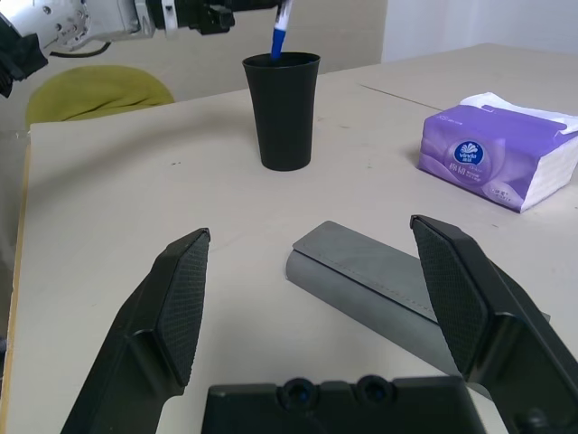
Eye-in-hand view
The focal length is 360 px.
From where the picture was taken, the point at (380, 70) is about seventy-nine centimetres away.
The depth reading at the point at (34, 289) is twenty-seven centimetres.
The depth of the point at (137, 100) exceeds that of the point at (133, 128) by thirty-eight centimetres.
